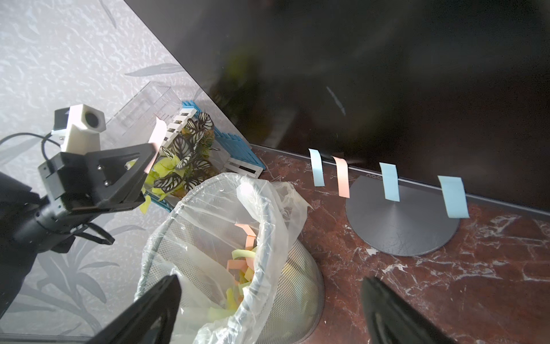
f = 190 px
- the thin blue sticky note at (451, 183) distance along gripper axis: 12.6 centimetres
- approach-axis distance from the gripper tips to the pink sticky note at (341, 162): 22.5 centimetres
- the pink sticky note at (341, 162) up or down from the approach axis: Down
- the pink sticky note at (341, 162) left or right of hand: Right
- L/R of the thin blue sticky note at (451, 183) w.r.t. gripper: Right
